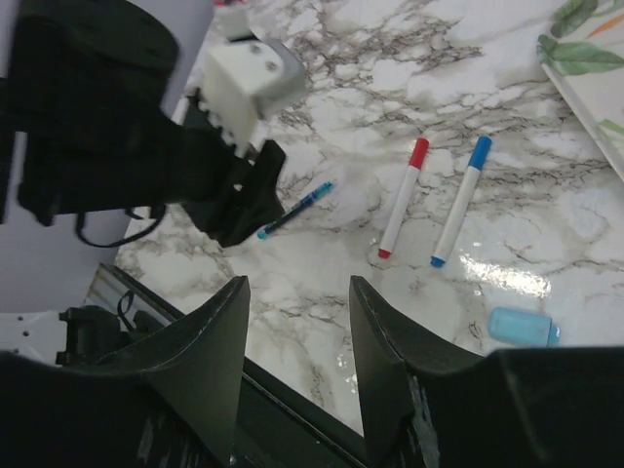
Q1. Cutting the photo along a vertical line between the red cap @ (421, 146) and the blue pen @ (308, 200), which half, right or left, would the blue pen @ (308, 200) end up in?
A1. Left

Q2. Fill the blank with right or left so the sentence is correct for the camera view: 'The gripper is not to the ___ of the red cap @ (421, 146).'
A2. Right

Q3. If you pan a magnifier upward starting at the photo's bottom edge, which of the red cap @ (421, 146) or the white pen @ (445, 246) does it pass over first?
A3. The white pen

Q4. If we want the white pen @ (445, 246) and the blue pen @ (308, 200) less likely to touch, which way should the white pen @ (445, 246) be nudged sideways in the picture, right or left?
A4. Right

